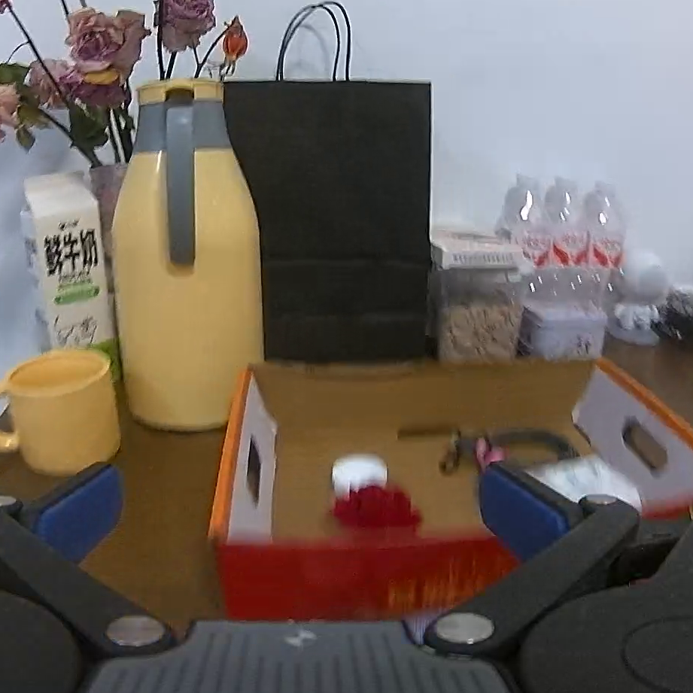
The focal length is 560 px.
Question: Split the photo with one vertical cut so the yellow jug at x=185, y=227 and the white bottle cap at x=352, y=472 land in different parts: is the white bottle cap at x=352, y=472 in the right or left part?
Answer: Right.

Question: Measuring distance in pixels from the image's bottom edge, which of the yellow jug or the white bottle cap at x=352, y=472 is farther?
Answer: The yellow jug.

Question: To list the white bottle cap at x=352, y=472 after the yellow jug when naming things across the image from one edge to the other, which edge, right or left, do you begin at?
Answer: Left.

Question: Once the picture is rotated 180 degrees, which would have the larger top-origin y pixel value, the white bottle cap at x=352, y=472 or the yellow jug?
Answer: The yellow jug.

